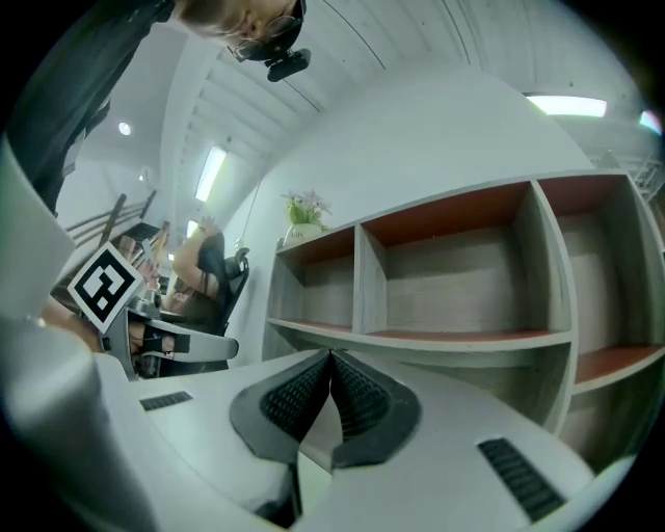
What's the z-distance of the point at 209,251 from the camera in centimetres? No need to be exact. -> 66
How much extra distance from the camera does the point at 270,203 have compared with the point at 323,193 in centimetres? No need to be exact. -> 46
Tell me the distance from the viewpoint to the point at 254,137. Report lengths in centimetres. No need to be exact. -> 151
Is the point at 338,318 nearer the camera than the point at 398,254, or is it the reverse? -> point at 398,254
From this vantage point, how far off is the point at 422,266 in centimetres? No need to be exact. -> 32
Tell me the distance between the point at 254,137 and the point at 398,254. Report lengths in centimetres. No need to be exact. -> 229
